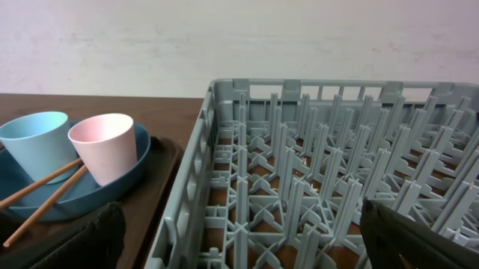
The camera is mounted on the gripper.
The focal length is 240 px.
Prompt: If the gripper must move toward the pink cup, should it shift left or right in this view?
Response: Left.

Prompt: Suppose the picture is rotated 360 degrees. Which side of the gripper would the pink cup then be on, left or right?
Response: Left.

